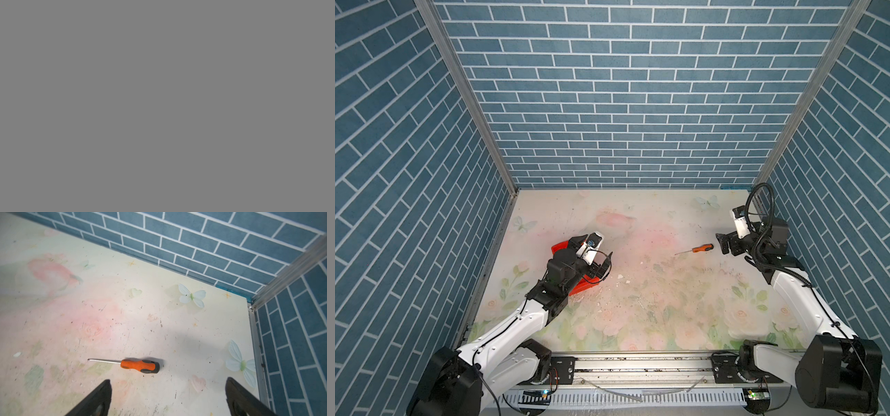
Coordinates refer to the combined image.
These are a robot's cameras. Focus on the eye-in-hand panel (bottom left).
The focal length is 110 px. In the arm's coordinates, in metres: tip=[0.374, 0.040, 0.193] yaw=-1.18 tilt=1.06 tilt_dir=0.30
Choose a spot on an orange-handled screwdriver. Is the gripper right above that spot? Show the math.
Orange-handled screwdriver: at (134, 364)
Going straight down, the gripper lands at: (150, 392)
Gap right in the image: about -0.038 m
Gap up in the image: about 0.048 m
Image right, in the arm's axes = (cos(yaw), sin(yaw)) = (cos(-1.18), sin(-1.18)) = (0.381, -0.925)
Image up, in the arm's axes = (-sin(yaw), cos(yaw)) = (0.925, 0.381)
Move = gap right * image right + gap up * image up = -0.038 * (0.381, -0.925) + 0.048 * (0.925, 0.381) = (0.030, 0.053) m
Goal = tip + move = (0.374, 0.040) + (0.030, 0.053) = (0.404, 0.093) m
Length of the move = sqrt(0.030^2 + 0.053^2) = 0.061 m
Lined up (within 0.02 m)? 0.061 >= 0.02, so no
